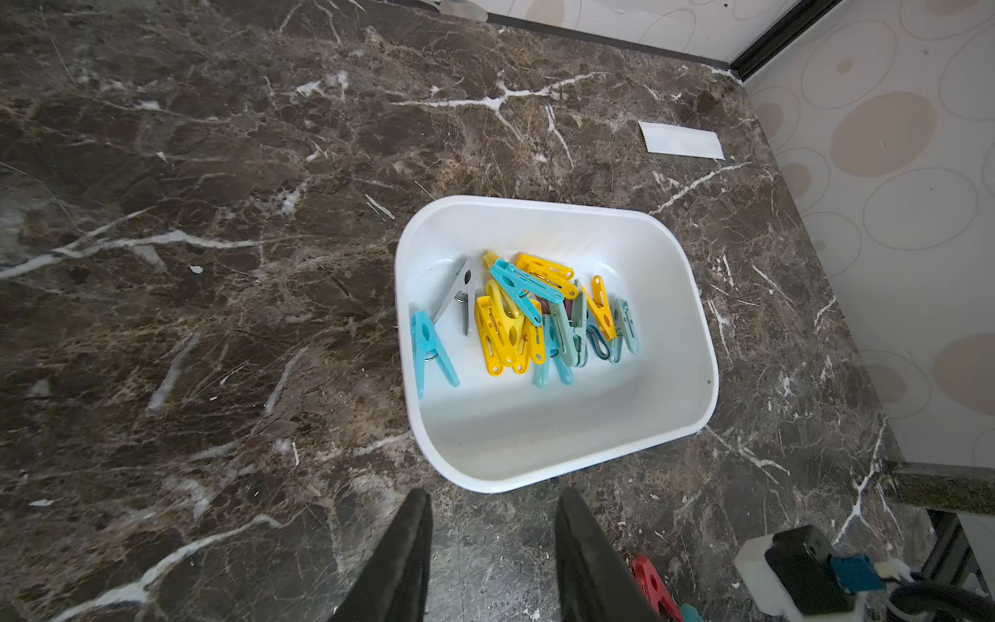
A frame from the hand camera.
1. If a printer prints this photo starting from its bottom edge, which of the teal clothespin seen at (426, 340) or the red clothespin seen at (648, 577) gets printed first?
the red clothespin
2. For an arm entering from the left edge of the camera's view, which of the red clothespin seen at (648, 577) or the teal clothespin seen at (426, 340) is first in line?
the teal clothespin
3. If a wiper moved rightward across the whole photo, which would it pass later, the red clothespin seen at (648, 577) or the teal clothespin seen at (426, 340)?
the red clothespin
